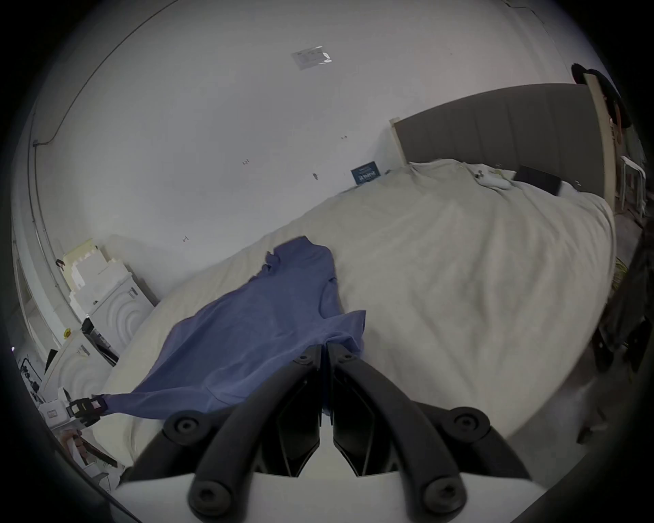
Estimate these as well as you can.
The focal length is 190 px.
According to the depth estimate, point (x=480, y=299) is 212 millimeters from the camera.
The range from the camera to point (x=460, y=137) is 556 millimeters.
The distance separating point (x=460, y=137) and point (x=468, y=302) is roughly 738 millimeters.
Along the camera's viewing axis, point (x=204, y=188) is 1021 millimeters out.
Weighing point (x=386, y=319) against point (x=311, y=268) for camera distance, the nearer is point (x=386, y=319).
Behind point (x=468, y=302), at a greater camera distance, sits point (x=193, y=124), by 607 millimeters.
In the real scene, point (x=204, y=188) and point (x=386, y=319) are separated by 1271 millimeters, point to point.
